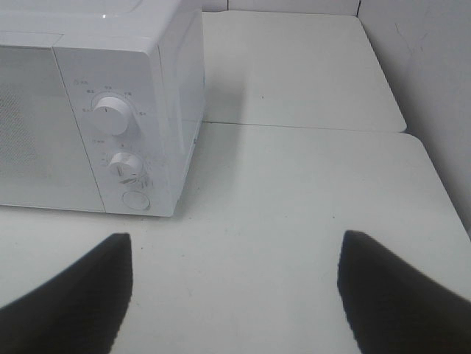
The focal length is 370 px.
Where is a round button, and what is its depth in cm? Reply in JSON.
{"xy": [135, 199], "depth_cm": 47.9}
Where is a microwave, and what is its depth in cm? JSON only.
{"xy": [101, 77], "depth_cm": 36.3}
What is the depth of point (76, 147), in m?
0.428
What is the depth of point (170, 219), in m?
0.516
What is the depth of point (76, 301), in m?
0.081
